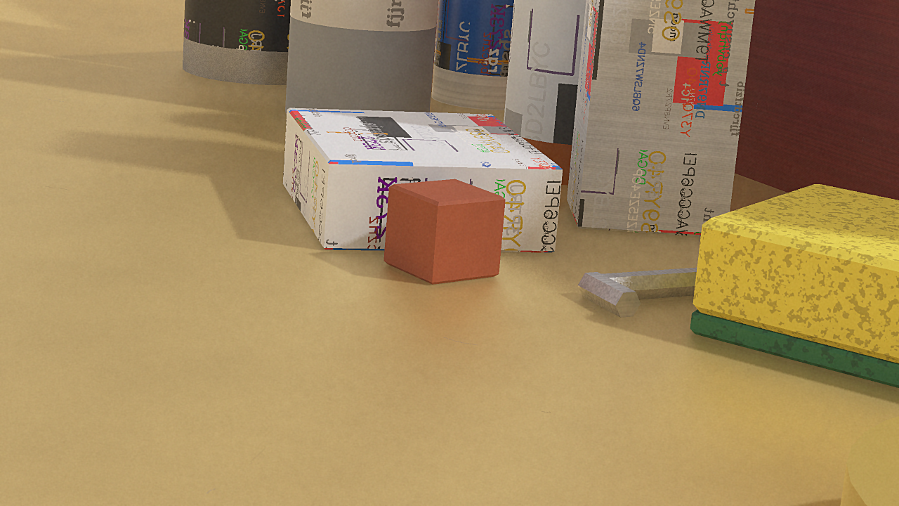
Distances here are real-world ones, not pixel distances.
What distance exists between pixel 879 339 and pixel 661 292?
79 mm

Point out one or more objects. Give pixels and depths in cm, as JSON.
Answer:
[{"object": "hex key", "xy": [635, 288], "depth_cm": 51.2}, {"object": "box", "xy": [413, 148], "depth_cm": 56.1}]

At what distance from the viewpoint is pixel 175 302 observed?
0.48 m

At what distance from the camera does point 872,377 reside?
1.504 feet

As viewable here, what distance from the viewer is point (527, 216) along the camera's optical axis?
553mm

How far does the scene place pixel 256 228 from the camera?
0.56m

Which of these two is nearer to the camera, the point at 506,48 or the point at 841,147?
the point at 841,147

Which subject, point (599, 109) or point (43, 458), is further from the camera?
point (599, 109)

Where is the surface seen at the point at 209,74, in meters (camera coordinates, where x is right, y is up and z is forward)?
(-0.107, 0.080, 0.809)

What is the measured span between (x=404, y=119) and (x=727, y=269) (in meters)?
0.16

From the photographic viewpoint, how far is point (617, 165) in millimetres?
587

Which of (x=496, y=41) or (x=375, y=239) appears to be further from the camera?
(x=496, y=41)

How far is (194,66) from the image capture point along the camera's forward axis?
32.09 inches

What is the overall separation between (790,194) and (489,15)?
285 mm

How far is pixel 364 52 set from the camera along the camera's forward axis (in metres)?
0.72

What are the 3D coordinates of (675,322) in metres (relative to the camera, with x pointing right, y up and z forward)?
(0.062, -0.019, 0.496)

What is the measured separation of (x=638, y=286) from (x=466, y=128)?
0.364ft

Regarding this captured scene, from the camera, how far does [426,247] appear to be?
1.684 ft
